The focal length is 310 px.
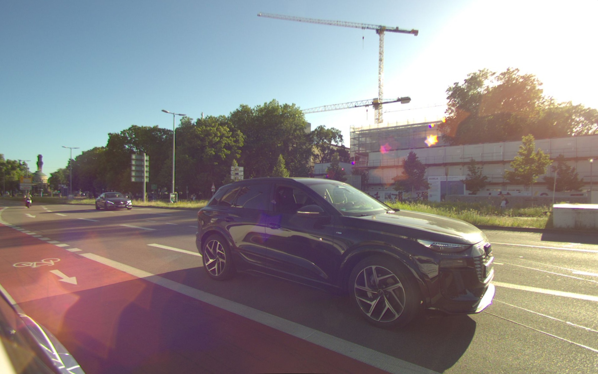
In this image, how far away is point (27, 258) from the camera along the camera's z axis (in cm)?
717

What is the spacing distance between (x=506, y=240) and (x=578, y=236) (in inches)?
98.9

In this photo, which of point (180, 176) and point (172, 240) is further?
point (180, 176)

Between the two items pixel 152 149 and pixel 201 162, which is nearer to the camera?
pixel 201 162

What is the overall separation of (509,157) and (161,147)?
73009 mm

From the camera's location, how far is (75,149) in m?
49.2

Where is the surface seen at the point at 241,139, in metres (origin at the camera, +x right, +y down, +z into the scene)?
(-11.28, -9.69, 66.32)

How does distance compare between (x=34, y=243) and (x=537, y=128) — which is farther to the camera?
(x=537, y=128)

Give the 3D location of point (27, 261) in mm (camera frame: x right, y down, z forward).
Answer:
(-5827, 1612, 6775)

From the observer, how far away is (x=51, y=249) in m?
8.26

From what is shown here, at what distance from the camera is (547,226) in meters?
10.1

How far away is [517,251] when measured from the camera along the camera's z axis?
6882 mm

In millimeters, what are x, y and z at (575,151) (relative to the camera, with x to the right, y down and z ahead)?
(33913, -3997, 37437)

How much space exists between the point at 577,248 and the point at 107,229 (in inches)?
592

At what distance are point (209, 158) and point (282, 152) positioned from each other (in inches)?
921

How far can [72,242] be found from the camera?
30.9 feet

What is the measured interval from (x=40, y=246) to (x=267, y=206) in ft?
26.4

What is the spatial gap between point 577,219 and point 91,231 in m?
16.8

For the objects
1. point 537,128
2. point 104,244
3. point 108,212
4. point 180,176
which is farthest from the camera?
point 180,176

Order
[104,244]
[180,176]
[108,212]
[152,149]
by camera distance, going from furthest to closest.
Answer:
[152,149], [180,176], [108,212], [104,244]

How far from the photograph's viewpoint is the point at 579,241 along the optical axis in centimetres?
817

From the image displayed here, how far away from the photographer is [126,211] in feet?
80.1

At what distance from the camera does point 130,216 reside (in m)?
19.1
